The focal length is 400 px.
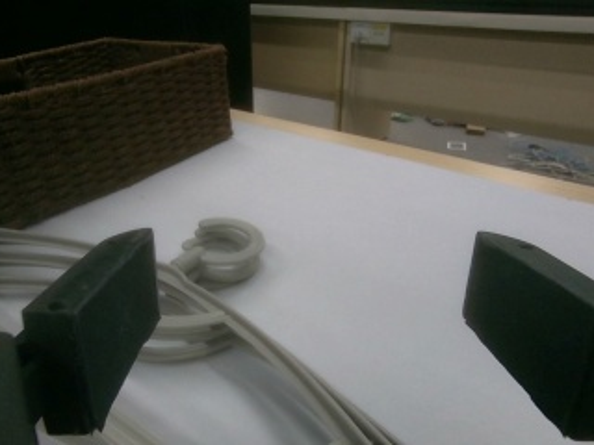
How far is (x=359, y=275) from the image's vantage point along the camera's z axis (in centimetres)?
32.5

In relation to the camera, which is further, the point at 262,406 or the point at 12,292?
the point at 12,292

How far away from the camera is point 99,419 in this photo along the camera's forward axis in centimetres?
7.1

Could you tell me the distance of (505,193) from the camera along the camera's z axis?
0.444m

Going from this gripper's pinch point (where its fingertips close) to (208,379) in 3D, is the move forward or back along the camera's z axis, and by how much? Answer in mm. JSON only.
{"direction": "forward", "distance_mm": 126}

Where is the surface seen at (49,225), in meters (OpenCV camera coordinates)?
(-0.242, 0.003, 0.379)

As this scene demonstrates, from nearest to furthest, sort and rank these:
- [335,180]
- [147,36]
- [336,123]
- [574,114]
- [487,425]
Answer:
[487,425]
[335,180]
[147,36]
[574,114]
[336,123]

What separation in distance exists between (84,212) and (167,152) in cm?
12.8

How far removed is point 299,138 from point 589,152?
237.9 centimetres

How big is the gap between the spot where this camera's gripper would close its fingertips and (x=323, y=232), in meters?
0.264

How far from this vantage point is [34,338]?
0.064m

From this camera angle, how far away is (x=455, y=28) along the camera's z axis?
158.0 cm

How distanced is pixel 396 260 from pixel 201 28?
119.3 centimetres

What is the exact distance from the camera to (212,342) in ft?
0.823

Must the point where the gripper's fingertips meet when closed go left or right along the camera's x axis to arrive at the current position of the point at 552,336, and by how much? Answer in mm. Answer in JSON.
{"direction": "right", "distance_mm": 40}

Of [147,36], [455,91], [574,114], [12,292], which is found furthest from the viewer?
[455,91]

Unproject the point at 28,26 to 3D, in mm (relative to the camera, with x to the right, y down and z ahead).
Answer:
(-553, -404, 794)

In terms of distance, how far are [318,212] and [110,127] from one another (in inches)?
9.30

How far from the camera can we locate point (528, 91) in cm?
154.5

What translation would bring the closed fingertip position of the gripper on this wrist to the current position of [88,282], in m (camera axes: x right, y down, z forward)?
(-0.041, 0.005, -0.040)

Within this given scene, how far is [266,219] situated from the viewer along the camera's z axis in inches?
15.48

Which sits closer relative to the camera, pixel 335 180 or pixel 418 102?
pixel 335 180

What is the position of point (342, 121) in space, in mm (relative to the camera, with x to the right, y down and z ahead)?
(227, -513, 2064)

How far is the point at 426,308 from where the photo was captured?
0.294 metres

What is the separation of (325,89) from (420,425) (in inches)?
77.44

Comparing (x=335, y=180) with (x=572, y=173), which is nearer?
(x=335, y=180)

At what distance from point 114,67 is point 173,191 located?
347mm
